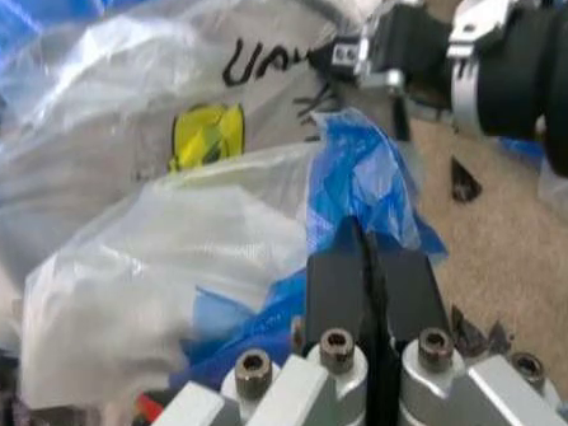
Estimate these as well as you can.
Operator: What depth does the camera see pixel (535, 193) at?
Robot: ~0.623 meters
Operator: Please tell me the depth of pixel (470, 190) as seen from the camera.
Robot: ~0.637 meters
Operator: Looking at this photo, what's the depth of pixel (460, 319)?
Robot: ~0.532 meters
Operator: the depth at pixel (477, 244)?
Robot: ~0.590 meters
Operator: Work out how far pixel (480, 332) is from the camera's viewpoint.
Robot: ~0.524 meters
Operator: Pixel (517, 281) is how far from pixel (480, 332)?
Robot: ~0.090 meters
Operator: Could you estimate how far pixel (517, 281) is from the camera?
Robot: ~0.556 meters
